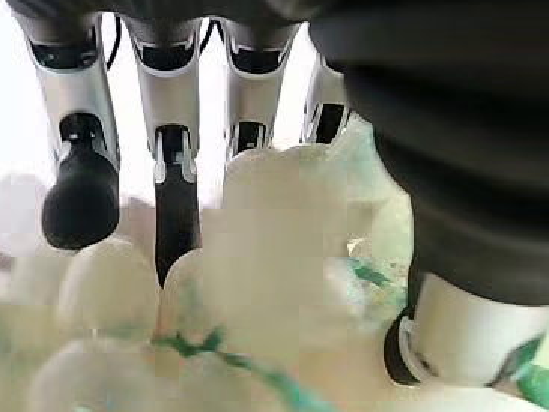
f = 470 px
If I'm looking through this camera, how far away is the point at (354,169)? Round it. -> about 5in
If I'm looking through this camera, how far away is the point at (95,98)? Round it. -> about 4in
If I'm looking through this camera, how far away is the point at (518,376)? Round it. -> about 4in
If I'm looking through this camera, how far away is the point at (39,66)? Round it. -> about 4in
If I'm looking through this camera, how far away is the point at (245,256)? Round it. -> about 4in
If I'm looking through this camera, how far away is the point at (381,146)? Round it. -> about 3in
